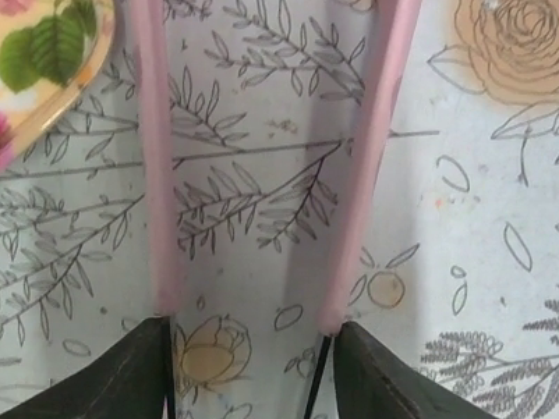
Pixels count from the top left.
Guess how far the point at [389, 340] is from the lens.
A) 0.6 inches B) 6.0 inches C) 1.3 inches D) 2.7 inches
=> B
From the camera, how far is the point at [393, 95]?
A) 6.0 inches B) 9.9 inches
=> A
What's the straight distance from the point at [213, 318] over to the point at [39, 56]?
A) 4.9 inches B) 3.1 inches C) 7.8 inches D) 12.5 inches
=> B
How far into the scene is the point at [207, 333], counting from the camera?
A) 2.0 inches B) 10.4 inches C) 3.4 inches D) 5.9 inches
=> D
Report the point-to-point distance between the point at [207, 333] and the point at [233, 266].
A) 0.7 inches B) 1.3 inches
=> A
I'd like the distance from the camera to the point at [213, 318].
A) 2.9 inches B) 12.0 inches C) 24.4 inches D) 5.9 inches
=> D
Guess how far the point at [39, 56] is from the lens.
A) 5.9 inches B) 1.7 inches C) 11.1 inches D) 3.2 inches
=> A
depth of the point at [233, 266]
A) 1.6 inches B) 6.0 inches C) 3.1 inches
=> B
